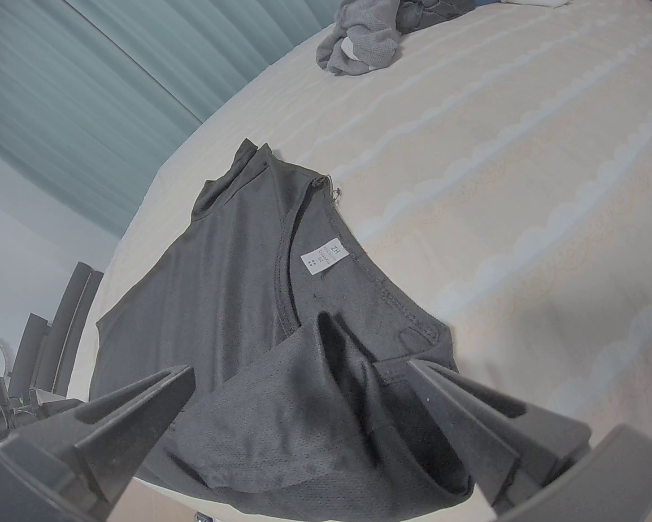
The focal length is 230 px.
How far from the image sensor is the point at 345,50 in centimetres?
32.2

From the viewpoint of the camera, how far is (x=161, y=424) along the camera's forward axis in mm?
58

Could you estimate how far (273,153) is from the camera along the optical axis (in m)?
0.321

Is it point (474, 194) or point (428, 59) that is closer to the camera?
point (474, 194)

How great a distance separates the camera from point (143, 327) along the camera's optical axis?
0.284 metres

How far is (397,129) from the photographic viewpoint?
0.210 metres

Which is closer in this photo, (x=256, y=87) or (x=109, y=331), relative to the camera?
(x=109, y=331)

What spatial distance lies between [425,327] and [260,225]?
186mm

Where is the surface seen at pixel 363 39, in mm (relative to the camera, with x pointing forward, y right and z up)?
(267, 69, 331)

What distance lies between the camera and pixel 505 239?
0.122 m

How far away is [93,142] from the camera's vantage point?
3.788 ft

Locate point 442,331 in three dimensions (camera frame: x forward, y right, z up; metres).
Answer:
(0.113, 0.060, -0.036)

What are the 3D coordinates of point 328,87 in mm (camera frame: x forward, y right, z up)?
(350, 12, 304)

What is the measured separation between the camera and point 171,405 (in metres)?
0.065

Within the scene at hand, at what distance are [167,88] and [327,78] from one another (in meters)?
1.444

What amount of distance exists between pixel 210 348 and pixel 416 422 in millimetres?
176

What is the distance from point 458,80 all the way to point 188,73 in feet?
5.292

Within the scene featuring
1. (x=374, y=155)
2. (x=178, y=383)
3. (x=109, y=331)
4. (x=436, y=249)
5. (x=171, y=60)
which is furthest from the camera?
(x=171, y=60)

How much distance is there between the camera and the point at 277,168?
25.2 cm

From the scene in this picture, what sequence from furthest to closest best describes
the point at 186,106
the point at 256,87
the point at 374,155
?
1. the point at 186,106
2. the point at 256,87
3. the point at 374,155

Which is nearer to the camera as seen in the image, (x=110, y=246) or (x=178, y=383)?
(x=178, y=383)

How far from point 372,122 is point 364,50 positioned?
0.170 m
